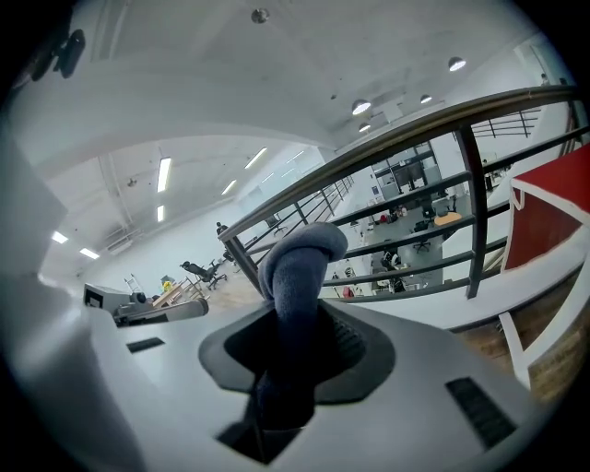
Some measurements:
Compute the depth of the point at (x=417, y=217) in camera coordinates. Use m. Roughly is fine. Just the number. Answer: 6.4
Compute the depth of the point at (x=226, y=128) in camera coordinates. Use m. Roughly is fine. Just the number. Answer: 1.5
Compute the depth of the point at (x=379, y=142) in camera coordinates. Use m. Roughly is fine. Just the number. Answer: 0.4
